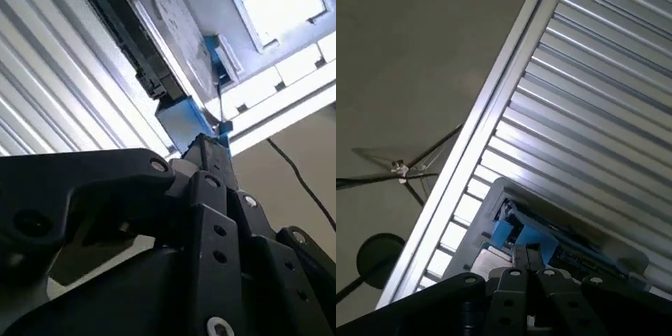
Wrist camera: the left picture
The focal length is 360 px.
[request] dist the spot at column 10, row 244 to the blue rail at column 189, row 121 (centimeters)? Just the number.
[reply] 11.5
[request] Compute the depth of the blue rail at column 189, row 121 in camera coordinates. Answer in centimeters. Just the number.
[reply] 17.0
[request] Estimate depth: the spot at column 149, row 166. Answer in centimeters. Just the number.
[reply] 10.8
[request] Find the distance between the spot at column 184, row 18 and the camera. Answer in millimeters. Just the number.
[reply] 241
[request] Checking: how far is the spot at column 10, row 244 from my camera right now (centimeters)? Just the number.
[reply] 6.7
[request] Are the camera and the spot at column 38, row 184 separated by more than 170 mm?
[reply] No.
